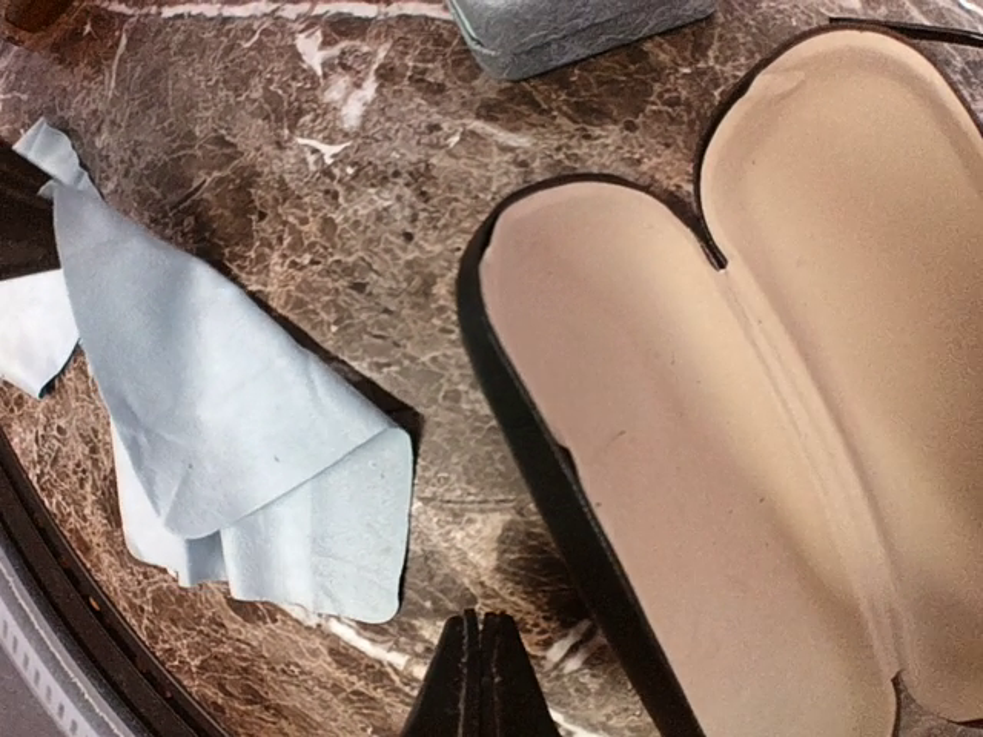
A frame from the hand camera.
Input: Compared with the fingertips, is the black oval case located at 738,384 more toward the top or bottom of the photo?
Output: top
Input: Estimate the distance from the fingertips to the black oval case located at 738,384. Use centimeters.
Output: roughly 7 centimeters
